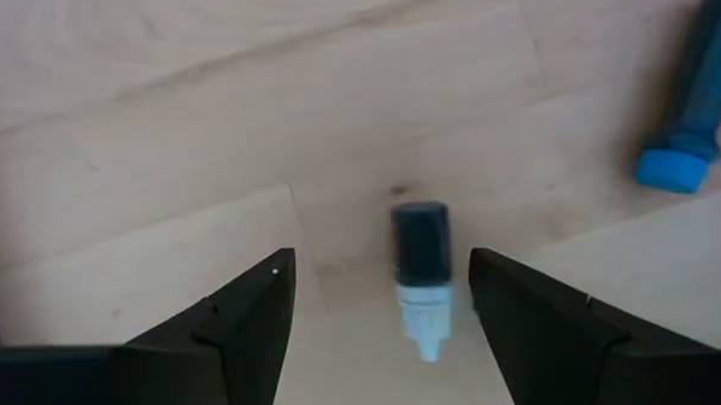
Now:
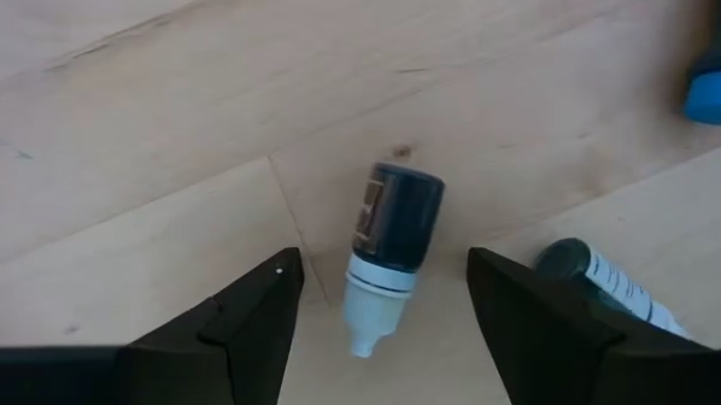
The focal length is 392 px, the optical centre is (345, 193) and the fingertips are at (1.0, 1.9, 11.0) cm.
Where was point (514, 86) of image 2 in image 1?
[496, 142]
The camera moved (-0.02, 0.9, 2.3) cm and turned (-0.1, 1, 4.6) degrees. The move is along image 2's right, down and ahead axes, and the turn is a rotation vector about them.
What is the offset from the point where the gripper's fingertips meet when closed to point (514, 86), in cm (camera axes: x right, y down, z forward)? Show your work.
Same point in image 1: (496, 142)
Lens distortion: small
Corrected for the turn = (496, 142) rotated by (0.1, -1, -4.6) degrees = (484, 130)
Disparity in y = 130 - 86 = 44 px
Pixels from centre = 130 - 193 = -63 px
Depth = (focal length * move down - pixels from centre * move ahead) / disparity = (392 * 0.9 - (-63) * 2.3) / 44 = (352.8 - (-144.9)) / 44 = 497.7 / 44 = 11.3 cm
Right of the camera = (x - centre x) * depth / focal length = (514 - 345) * 11.3 / 392 = 4.9 cm
Down from the camera = (y - centre y) * depth / focal length = (86 - 193) * 11.3 / 392 = -3.1 cm
Offset = (right, down, depth) - fingertips = (4.9, -3.1, 11.3) - (1.0, 1.9, 11.0) = (3.9, -5.0, 0.3) cm
Between the fingers? no
